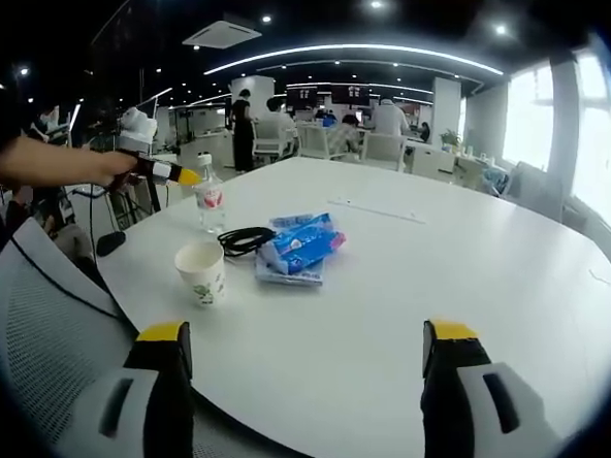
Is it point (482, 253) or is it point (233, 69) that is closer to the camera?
point (482, 253)

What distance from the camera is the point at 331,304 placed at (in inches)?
11.77

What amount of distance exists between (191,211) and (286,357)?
1.706 ft

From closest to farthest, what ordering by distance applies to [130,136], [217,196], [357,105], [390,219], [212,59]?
[130,136], [217,196], [390,219], [357,105], [212,59]

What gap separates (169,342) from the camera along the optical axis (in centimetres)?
7.1

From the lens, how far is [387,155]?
214.9cm

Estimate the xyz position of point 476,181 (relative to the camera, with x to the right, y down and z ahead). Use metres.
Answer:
(2.521, -0.716, 2.431)

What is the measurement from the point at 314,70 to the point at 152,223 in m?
6.467

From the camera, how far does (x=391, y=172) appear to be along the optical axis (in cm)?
104.0

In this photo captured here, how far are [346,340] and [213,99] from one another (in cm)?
668.1

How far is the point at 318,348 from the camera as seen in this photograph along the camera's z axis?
23.5 centimetres

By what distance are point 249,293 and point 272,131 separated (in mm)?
2805

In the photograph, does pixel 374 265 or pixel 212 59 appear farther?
pixel 212 59

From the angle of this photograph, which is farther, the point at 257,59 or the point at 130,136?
the point at 257,59

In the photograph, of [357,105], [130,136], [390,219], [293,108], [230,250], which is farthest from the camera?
[293,108]

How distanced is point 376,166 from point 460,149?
1947mm

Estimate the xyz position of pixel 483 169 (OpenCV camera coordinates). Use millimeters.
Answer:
(2391, -805, 2119)

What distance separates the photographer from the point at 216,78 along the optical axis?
190.34 inches

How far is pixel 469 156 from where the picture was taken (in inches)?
99.19

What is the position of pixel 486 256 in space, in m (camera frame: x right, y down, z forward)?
(0.434, 0.064, 0.385)

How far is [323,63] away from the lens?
15.544 ft

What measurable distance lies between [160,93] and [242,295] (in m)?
6.997

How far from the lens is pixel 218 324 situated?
0.851ft
